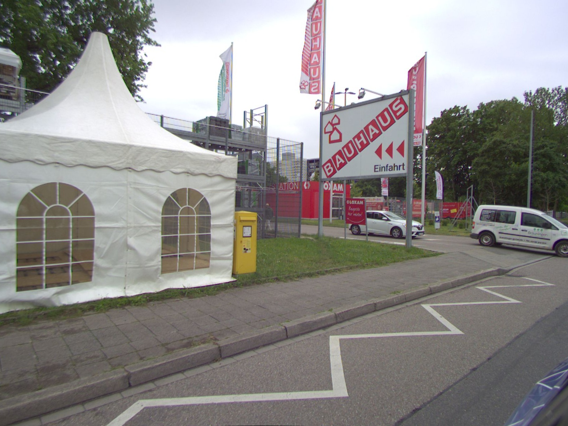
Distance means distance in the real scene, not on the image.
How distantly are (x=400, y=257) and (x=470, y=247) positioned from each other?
5.64 meters

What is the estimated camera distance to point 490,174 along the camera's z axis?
2033 inches

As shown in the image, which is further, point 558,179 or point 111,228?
point 558,179

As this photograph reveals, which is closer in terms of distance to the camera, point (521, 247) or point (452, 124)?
point (521, 247)

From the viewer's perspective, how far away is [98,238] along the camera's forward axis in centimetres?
518

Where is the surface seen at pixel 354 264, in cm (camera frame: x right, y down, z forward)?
(180, 127, 916)

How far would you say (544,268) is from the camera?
10.8 m

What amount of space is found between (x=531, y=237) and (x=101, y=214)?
52.8 ft

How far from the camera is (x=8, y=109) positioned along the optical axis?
28.4 ft

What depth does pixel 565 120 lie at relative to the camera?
51.8 meters

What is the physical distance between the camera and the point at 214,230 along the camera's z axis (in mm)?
6534

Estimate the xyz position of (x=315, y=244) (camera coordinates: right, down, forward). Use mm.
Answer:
(1088, 1063, 12389)

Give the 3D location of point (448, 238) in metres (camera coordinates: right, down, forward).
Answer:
(8.58, 1.29, 18.96)

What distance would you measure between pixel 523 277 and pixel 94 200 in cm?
996

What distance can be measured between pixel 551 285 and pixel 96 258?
9.15 m

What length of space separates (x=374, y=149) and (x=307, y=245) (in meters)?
4.66

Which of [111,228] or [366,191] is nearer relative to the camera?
[111,228]

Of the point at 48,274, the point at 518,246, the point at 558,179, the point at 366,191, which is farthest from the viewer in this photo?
the point at 366,191

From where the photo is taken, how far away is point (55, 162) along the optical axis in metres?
4.78

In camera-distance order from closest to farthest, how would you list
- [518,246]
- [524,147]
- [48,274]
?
1. [48,274]
2. [518,246]
3. [524,147]

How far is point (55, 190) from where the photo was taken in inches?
189

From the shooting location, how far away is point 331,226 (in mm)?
28811

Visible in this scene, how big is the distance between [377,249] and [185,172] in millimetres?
7339
